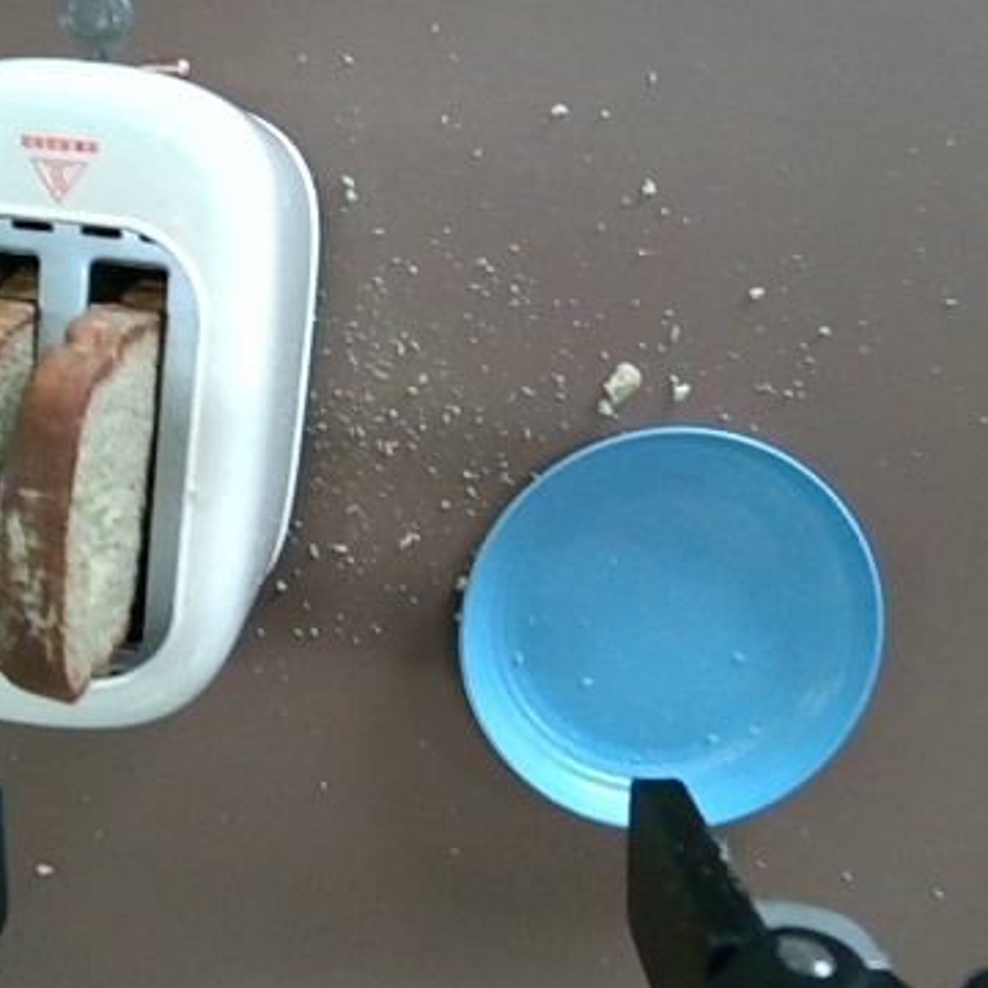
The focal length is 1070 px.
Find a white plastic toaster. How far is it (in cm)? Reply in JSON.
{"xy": [105, 174], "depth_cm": 32.4}
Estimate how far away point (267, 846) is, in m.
0.536
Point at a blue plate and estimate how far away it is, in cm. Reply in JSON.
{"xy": [671, 607], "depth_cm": 50.9}
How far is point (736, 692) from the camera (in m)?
0.515
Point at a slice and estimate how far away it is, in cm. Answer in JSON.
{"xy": [75, 495], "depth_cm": 27.0}
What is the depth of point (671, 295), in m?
0.491
